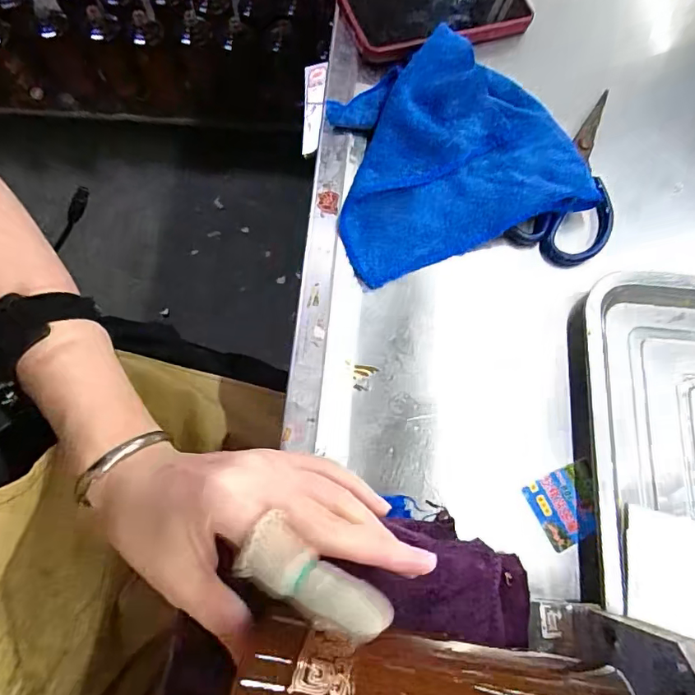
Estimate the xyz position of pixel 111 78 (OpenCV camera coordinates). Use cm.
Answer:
(-50.2, -57.2, 104.7)

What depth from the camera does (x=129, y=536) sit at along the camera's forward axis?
0.240m

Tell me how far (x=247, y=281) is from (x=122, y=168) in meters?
0.394

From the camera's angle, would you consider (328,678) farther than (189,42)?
No

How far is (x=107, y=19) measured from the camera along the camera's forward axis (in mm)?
965

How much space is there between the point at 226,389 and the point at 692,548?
38.4 centimetres

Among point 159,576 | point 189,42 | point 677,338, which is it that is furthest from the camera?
point 189,42

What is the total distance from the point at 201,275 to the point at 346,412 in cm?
87.8

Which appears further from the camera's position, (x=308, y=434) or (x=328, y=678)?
(x=308, y=434)

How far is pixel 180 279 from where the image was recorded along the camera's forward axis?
3.680 ft

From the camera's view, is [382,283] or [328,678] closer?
[328,678]

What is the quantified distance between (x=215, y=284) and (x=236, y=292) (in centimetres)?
5.1

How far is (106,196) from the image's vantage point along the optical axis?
112.6 centimetres

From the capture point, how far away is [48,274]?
298 millimetres

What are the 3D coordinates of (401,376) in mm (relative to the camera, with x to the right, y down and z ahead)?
(38, 20, 344)

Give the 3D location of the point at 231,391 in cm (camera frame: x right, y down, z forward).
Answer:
(-11.1, 4.2, 46.7)

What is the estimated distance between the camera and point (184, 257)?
3.719 feet

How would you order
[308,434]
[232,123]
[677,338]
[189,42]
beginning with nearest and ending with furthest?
[308,434] < [677,338] < [189,42] < [232,123]

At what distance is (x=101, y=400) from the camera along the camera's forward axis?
27.9 cm

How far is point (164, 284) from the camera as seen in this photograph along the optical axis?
1120 millimetres

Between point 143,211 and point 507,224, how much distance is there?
99.9cm

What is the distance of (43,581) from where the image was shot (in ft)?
1.033

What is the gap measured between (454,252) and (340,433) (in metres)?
0.164
